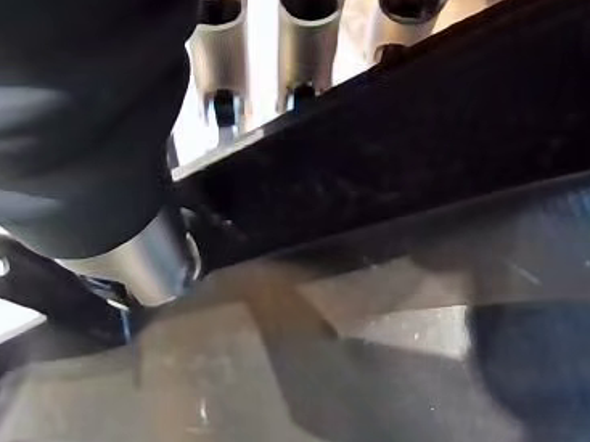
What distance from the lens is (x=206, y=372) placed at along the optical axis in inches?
6.33

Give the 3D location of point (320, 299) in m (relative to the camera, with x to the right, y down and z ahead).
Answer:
(0.007, 0.022, 0.147)

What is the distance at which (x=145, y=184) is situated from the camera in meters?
0.082

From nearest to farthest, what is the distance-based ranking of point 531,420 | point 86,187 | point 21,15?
point 21,15, point 86,187, point 531,420

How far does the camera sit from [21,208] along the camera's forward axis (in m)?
0.075

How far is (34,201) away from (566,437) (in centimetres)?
12.0

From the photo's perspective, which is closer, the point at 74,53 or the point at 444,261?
the point at 74,53

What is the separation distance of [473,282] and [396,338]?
0.024 metres

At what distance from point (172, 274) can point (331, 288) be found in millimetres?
51

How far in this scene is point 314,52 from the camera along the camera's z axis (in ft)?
0.411

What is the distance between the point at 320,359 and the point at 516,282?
5.4 cm

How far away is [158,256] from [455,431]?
0.082m

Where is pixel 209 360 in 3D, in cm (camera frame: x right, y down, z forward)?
(-2.7, 4.4, 16.1)

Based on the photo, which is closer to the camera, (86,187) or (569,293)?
(86,187)

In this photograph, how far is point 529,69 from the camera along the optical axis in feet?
0.362

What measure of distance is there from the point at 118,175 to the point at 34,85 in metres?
0.022

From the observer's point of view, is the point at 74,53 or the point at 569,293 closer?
the point at 74,53

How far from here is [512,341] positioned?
0.127 metres

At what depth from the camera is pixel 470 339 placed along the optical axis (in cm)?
13.0

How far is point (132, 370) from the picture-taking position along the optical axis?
17.6 centimetres

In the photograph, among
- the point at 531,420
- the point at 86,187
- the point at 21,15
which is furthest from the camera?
the point at 531,420

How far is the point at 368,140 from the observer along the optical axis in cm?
13.1

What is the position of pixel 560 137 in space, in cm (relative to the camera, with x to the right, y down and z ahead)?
(6.2, -2.0, 12.3)
